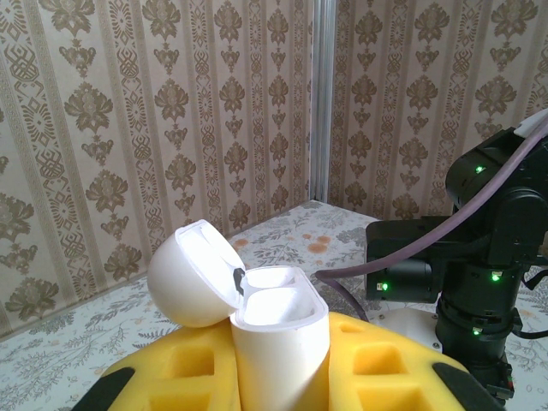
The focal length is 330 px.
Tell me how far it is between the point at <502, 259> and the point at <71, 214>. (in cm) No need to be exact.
57 cm.

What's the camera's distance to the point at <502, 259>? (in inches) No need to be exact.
10 in.

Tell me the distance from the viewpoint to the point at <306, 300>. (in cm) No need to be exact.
8 cm.

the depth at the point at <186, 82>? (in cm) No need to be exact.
61 cm.

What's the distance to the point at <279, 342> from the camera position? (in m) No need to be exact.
0.06 m.

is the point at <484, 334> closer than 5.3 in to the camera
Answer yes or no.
No.

